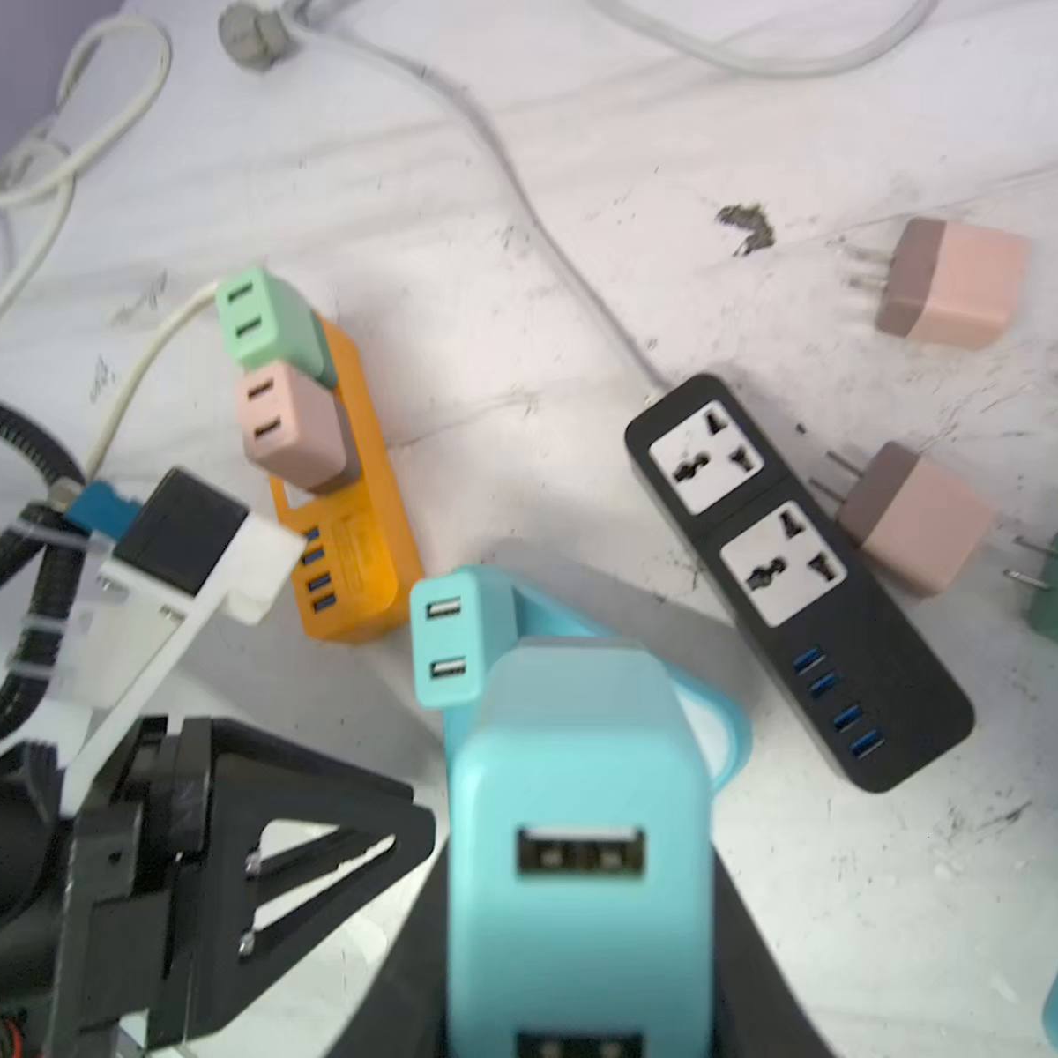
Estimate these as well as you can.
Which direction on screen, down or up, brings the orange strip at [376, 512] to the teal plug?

Down

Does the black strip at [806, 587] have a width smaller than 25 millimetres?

No

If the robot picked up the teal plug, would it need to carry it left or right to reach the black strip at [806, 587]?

Right

